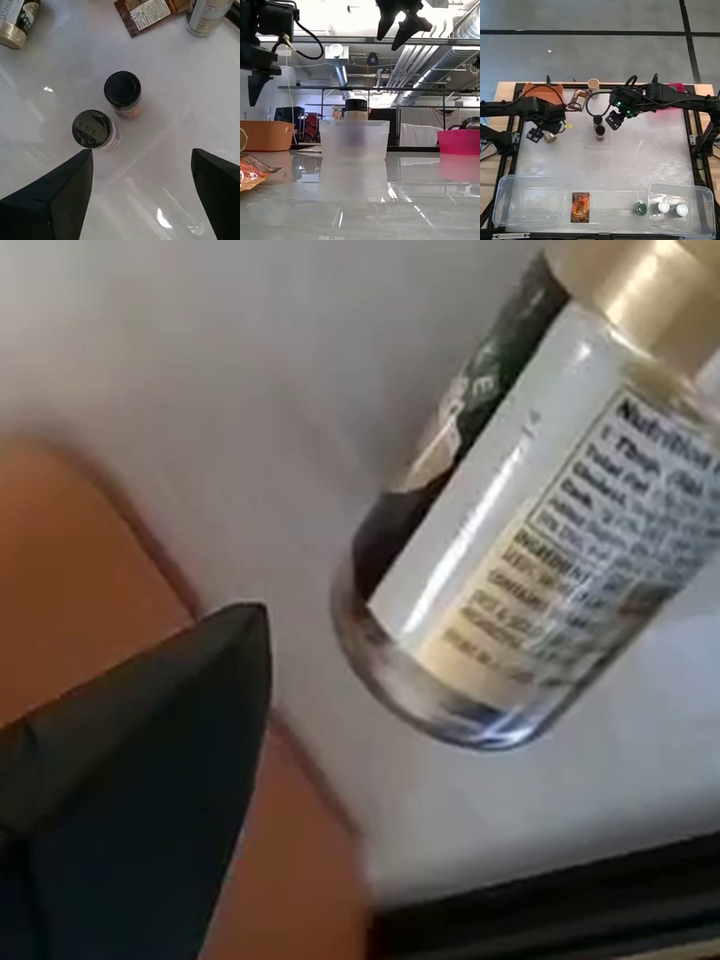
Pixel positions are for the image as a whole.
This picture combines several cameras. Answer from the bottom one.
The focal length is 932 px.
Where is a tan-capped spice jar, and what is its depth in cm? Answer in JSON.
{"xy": [617, 422], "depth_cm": 14.2}
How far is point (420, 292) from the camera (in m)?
0.199
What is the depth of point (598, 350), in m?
0.140
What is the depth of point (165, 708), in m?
0.078
